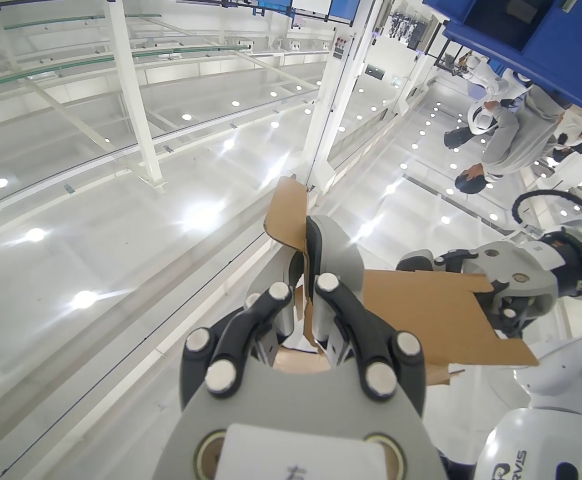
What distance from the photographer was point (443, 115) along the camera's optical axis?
6.490 meters

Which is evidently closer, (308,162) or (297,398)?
(297,398)

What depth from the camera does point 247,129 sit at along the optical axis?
5.029 metres

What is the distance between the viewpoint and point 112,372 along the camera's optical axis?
10.126ft

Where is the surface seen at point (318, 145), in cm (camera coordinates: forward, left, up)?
(501.0, -49.4, 186.5)

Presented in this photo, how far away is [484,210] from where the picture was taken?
15.772 ft

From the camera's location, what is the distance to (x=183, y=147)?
420.0 cm

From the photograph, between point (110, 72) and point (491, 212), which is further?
point (491, 212)

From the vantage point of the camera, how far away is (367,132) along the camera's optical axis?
640.4 cm

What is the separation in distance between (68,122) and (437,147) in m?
8.471

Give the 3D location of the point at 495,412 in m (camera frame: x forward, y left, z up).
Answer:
(2.687, -2.735, -2.615)

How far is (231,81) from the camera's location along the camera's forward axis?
5309mm

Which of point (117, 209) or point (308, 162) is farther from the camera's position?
point (308, 162)

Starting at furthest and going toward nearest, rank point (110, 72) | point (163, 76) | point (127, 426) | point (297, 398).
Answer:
point (163, 76) > point (110, 72) > point (127, 426) > point (297, 398)

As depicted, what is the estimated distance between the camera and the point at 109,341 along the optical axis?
3.232 metres

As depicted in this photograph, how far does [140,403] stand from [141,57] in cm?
598.5

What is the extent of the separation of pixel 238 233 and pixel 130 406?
337.3cm

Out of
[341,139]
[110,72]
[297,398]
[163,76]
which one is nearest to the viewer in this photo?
[297,398]

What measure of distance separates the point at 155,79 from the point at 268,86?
2751 millimetres

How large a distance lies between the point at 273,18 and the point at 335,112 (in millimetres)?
2923

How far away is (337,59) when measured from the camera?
178.49 inches

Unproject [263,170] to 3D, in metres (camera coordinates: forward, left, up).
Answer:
(4.880, 0.742, 1.262)

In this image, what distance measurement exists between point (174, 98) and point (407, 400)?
6003mm
